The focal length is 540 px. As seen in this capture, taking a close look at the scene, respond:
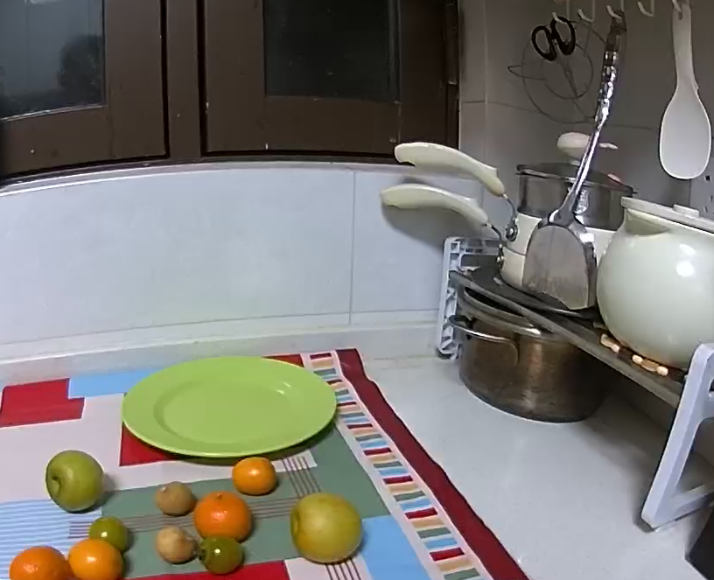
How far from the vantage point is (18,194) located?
1.711 feet

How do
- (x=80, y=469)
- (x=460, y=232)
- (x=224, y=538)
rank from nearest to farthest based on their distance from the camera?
(x=224, y=538)
(x=80, y=469)
(x=460, y=232)

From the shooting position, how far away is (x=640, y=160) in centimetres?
59.3

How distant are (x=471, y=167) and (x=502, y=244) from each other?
0.098m

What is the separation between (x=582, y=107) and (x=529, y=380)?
349 millimetres

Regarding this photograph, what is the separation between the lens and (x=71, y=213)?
551mm

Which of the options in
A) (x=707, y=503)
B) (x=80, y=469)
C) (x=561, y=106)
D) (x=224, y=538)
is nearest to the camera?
(x=224, y=538)

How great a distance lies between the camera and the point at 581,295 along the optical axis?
508 mm

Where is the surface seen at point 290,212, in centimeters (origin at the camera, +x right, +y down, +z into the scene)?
(-7.7, -9.5, 64.5)

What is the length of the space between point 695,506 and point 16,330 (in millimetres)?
761

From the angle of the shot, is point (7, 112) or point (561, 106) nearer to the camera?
point (7, 112)

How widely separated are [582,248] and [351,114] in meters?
0.357

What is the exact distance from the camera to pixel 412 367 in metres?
0.698

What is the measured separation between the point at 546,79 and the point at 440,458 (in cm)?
50.1

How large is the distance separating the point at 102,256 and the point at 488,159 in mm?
511

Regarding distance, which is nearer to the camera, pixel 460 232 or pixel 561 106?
pixel 561 106

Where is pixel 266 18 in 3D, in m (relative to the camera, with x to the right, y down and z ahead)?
(-0.098, -0.363, 0.642)

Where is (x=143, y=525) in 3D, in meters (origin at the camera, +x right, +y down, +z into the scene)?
(-0.160, 0.175, 0.356)

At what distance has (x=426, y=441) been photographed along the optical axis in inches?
20.38

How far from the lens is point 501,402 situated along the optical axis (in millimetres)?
595

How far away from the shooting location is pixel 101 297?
23.10 inches

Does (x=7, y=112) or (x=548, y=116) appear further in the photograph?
(x=548, y=116)

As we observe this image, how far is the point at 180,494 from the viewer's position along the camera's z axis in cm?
36.9
